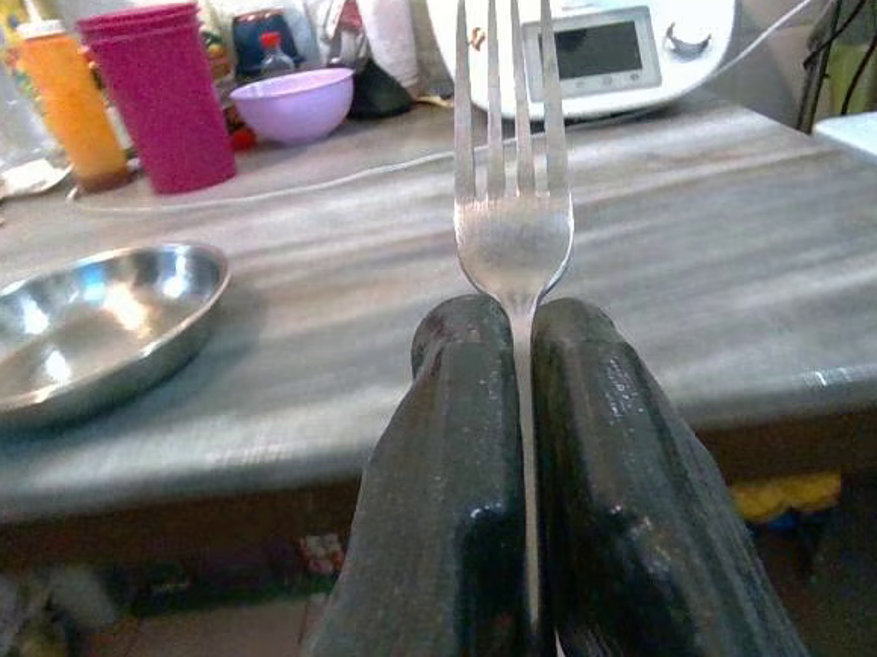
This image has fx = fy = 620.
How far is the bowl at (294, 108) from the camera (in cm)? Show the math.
True span ≈ 11.7 cm
Opposite edges: (244, 120), (351, 95)
Span in the image = √((351 − 244)² + (120 − 95)²) = 110 px
Distance from the camera = focal length × true span / span in the image = 620 × 11.7 / 110 = 65.9 cm
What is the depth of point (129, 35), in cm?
51.2
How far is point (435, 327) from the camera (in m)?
0.091
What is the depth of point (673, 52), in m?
0.554
